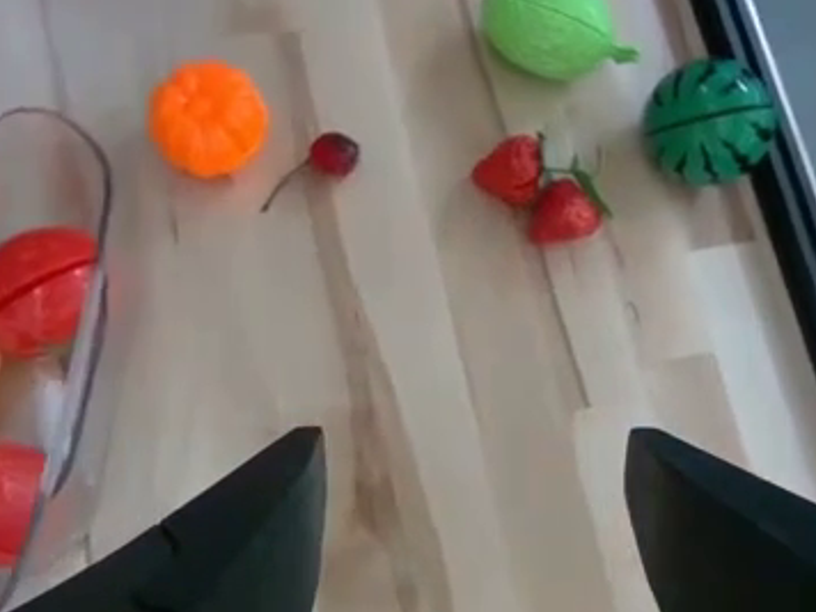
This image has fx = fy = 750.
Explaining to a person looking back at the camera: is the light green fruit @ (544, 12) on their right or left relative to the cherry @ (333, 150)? Left.
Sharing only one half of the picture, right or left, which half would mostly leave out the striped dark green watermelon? Left.
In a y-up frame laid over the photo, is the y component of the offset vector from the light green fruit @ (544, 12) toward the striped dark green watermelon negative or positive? Negative.
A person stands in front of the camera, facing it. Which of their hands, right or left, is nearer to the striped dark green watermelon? Left.
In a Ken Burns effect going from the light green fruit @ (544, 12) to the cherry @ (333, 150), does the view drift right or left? Left.
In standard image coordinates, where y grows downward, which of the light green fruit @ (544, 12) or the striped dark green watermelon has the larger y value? The striped dark green watermelon.
